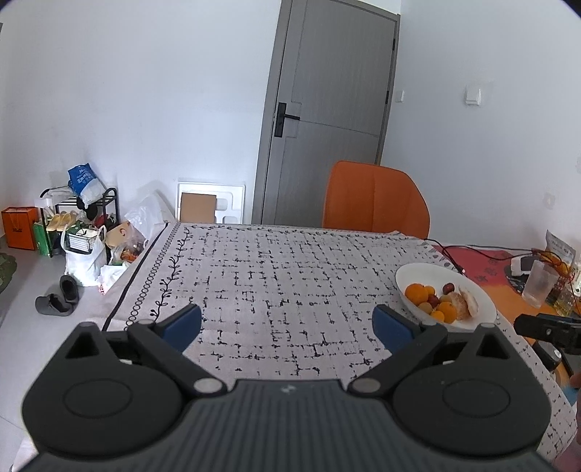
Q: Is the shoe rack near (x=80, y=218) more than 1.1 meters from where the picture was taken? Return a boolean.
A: True
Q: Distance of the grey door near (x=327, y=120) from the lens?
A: Approximately 1.68 meters
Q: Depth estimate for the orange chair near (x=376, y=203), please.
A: Approximately 0.98 meters
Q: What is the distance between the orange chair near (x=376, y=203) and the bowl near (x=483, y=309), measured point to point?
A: Approximately 0.66 meters
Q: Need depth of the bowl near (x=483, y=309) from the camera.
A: Approximately 0.38 meters
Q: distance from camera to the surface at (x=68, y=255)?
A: Approximately 1.29 meters
